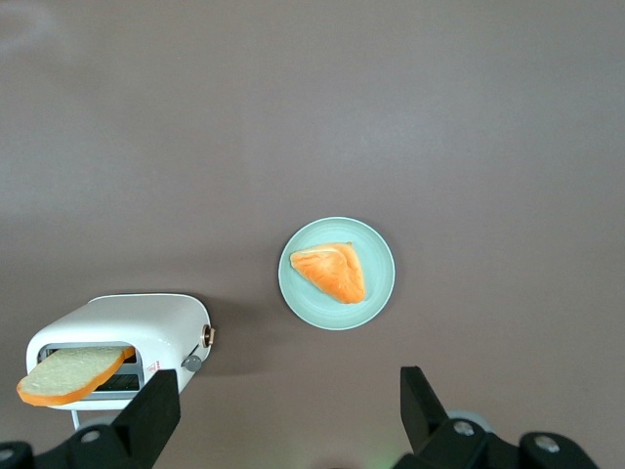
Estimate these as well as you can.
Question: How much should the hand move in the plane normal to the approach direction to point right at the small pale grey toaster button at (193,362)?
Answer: 17.0 cm to the left, 18.0 cm down

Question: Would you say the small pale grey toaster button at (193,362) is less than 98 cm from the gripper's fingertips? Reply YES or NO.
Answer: YES

